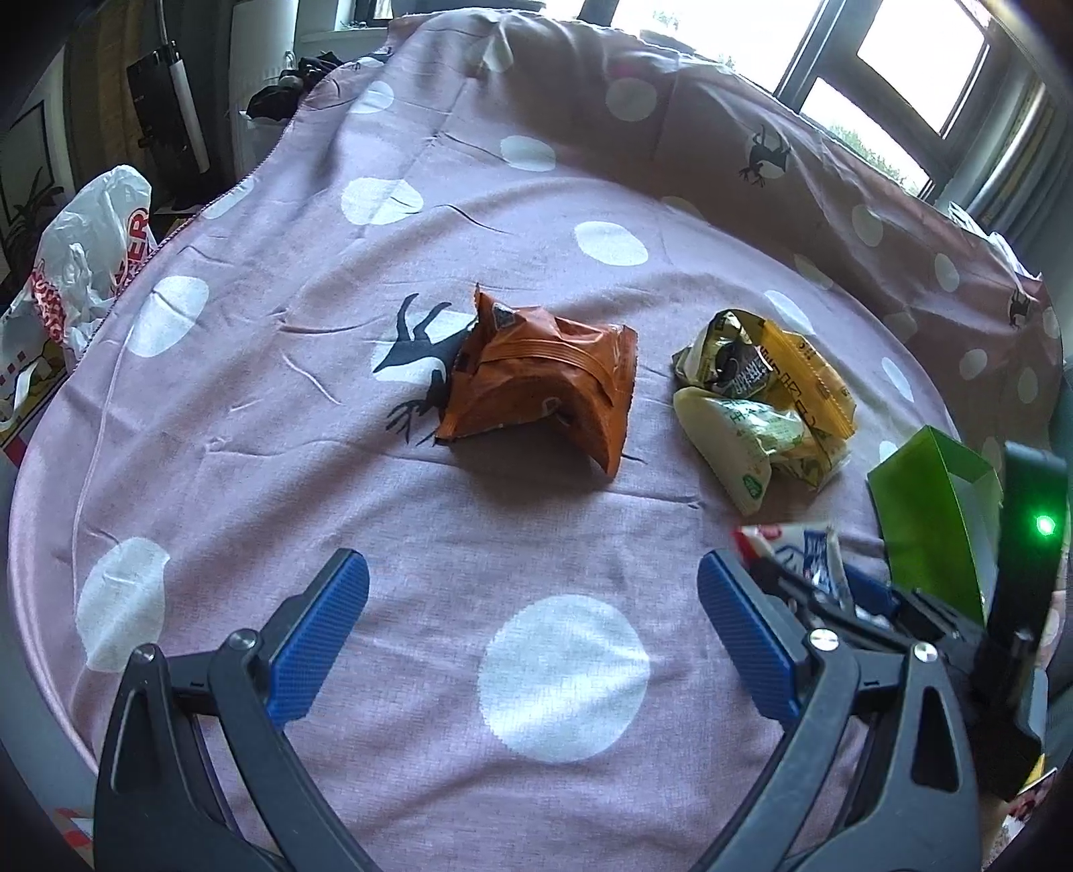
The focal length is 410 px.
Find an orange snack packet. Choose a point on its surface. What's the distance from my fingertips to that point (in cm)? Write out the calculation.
Where the fingertips would meet: pixel (537, 545), depth ≈ 13.1 cm
Orange snack packet: pixel (527, 364), depth ≈ 17.0 cm
Forward = object depth − fingertip depth = 17.0 − 13.1 = 3.9 cm
Right of the fingertips ≈ -0.4 cm
Down from the fingertips ≈ -6.5 cm
Distance = √(forward² + right² + down²) = √(3.9² + (-0.4)² + (-6.5)²) = 7.6 cm
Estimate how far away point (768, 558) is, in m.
0.17
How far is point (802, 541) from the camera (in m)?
0.18
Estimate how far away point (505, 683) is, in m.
0.13
